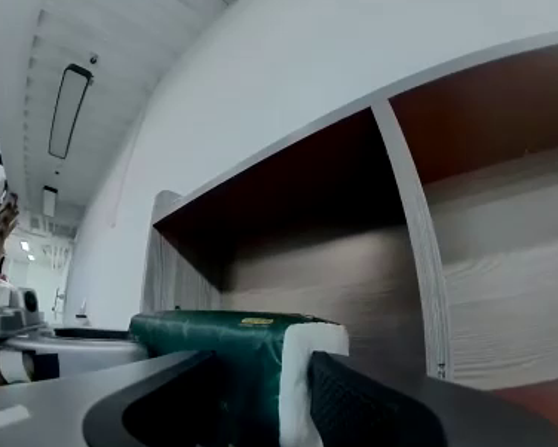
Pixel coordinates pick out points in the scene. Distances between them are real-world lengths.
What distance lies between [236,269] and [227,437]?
0.28 meters

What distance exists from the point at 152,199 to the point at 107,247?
638 millimetres

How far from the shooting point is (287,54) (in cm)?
46.7

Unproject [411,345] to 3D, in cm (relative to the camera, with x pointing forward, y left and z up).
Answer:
(18.0, -12.9, -11.4)

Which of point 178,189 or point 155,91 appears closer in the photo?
point 178,189

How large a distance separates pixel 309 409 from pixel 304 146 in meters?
0.17

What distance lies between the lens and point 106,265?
3.271ft

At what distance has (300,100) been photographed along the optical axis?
15.12 inches

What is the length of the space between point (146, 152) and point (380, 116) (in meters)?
1.16

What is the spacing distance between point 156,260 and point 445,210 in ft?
1.18

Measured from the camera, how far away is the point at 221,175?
0.689ft

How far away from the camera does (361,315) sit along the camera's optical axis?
0.22 metres

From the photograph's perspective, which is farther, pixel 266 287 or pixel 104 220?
pixel 104 220

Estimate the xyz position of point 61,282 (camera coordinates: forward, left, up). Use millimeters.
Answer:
(2573, 3438, -866)

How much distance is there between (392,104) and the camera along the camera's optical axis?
0.13 metres

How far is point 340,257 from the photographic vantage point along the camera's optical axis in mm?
256

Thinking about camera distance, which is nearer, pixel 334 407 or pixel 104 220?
pixel 334 407

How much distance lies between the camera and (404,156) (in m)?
0.11

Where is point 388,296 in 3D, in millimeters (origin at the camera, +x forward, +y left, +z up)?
(210, -113, -73)

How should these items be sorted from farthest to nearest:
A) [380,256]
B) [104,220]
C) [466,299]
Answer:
1. [104,220]
2. [380,256]
3. [466,299]

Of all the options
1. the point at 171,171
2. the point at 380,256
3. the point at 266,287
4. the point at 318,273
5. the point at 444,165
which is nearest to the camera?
the point at 444,165

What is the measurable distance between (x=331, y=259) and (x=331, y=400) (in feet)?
0.65

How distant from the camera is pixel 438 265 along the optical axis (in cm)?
8.6
